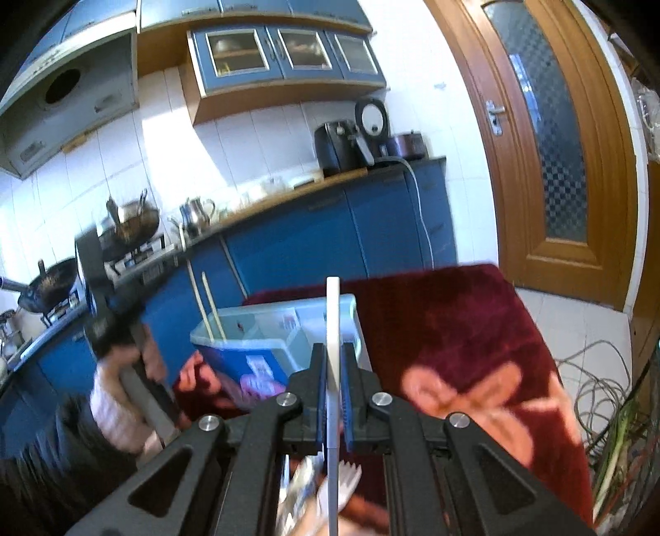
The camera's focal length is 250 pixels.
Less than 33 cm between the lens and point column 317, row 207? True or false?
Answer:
false
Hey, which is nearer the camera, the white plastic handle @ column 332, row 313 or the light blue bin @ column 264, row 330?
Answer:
the white plastic handle
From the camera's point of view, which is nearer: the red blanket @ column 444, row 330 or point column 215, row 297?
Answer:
the red blanket @ column 444, row 330
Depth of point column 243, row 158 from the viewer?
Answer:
about 109.7 cm
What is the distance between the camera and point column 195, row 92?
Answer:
about 69.9 cm
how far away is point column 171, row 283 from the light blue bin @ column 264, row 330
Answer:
about 47.0 cm
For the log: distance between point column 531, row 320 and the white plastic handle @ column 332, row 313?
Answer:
about 29.2 cm
